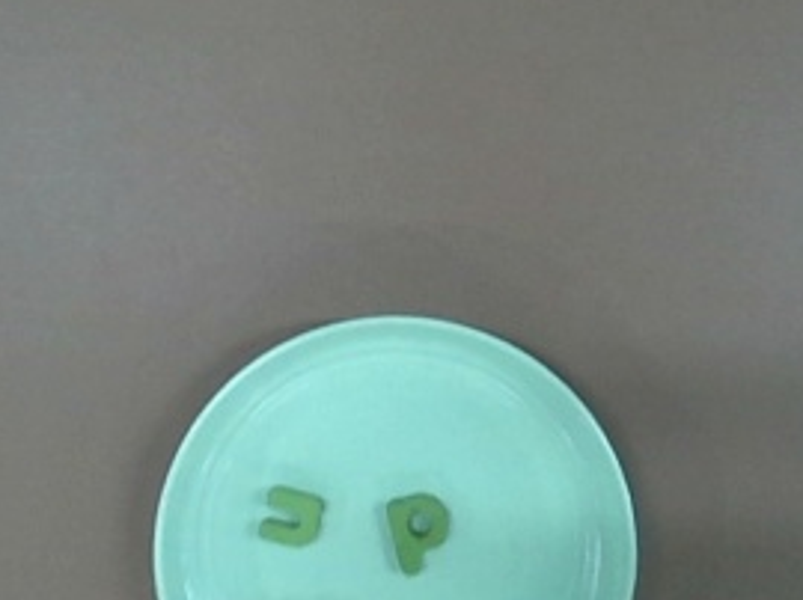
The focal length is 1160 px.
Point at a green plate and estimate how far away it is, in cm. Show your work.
Position in the image: (394, 562)
Opposite edges: (156, 555), (634, 555)
Span in the image = 634 - 156 = 478 px
True span ≈ 19.9 cm
Distance from the camera = focal length · true span / span in the image = 1160 · 19.9 / 478 = 48.3 cm
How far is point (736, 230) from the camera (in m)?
0.501
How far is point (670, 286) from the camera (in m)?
0.501
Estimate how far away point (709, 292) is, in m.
0.502
